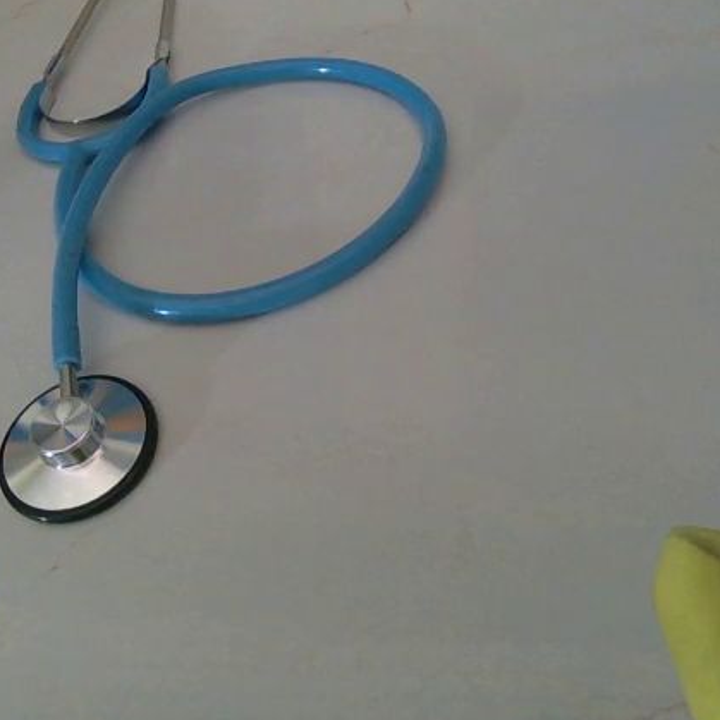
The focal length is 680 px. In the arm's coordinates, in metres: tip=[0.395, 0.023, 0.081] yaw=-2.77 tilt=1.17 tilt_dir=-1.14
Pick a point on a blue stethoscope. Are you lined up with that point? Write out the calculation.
Blue stethoscope: at (250, 298)
Spot straight below the gripper: (356, 677)
Offset right in the image ≈ -0.029 m
Offset up in the image ≈ 0.107 m
Image right, in the arm's axes = (cos(yaw), sin(yaw)) = (cos(-2.77), sin(-2.77)) = (-0.932, -0.363)
Image up, in the arm's axes = (-sin(yaw), cos(yaw)) = (0.363, -0.932)
Move = offset right × image right + offset up × image up = -0.029 × (-0.932, -0.363) + 0.107 × (0.363, -0.932) = (0.066, -0.089) m
Target = tip + move = (0.395, 0.023) + (0.066, -0.089) = (0.461, -0.066) m
Distance to move = √(0.066² + (-0.089)²) = 0.111 m
Lined up (within 0.02 m)? 0.111 ≥ 0.02, so no
